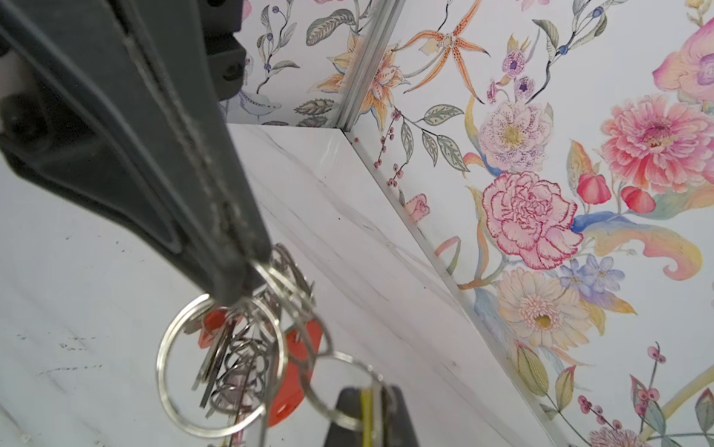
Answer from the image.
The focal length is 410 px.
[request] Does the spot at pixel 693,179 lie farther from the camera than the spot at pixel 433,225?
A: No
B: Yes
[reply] A
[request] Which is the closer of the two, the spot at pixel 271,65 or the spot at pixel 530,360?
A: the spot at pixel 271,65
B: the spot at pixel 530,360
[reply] B
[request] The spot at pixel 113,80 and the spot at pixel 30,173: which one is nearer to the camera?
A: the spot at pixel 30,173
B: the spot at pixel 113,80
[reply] B
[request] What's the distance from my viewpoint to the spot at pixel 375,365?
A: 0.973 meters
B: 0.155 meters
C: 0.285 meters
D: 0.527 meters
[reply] D
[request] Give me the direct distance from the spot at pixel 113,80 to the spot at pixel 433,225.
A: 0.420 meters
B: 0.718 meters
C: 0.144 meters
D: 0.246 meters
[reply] B
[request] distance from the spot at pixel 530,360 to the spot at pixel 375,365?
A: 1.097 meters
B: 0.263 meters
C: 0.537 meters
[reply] B
